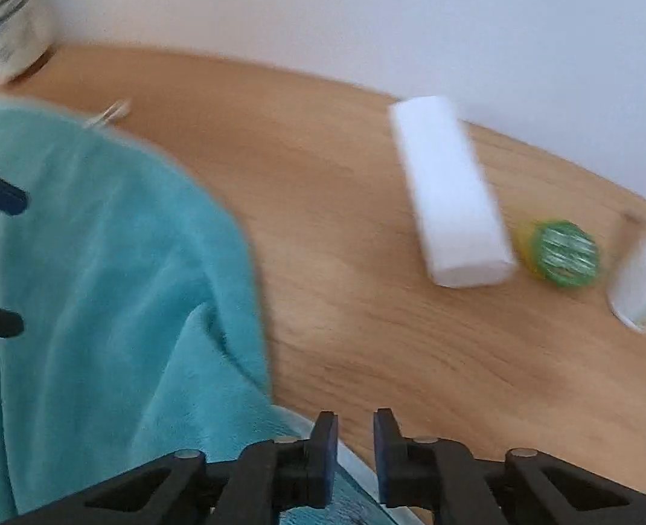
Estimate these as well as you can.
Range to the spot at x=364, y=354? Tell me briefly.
The depth of the spot at x=364, y=354 is 218 mm.
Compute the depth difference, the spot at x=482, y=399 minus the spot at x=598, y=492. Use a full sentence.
Compared with the spot at x=598, y=492, the spot at x=482, y=399 is farther from the lens by 137 mm.
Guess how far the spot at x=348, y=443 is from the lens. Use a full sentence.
The distance from the camera to the spot at x=348, y=443 is 198 mm.
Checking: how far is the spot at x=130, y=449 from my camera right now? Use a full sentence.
From the lens, the spot at x=130, y=449 is about 202 mm away.
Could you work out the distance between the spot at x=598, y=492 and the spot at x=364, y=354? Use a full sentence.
The vector from the spot at x=598, y=492 to the spot at x=364, y=354 has a length of 159 mm.
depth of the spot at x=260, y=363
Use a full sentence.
From where the picture was taken, the spot at x=260, y=363 is about 213 mm away.
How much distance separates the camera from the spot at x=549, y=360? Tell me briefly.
The depth of the spot at x=549, y=360 is 204 mm.
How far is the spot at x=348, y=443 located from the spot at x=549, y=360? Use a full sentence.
As the crow flies, the spot at x=348, y=443 to the spot at x=549, y=360 is 113 mm.
